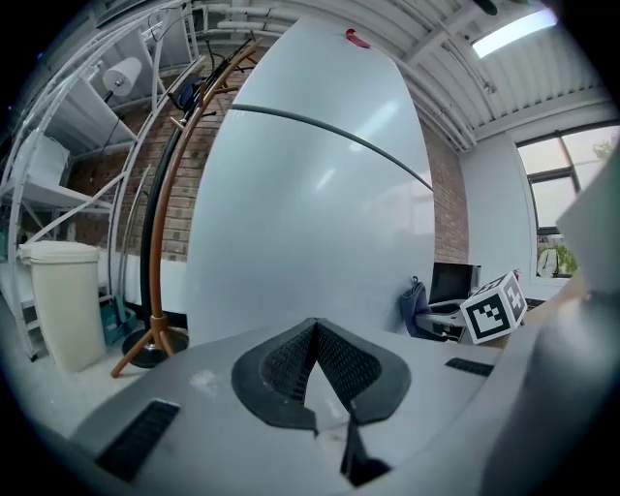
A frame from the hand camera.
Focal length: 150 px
| farther one between the surface at 237,298 and the surface at 331,125 | the surface at 331,125 |
| the surface at 386,261 compared to the fridge at 310,213, nearer | the fridge at 310,213 |
| nearer to lens (the surface at 274,260 / the surface at 357,282) | the surface at 274,260 |
| the surface at 214,249 distance from viewpoint | 15.8 centimeters |
| the surface at 225,168 distance to camera | 16.0 centimeters |
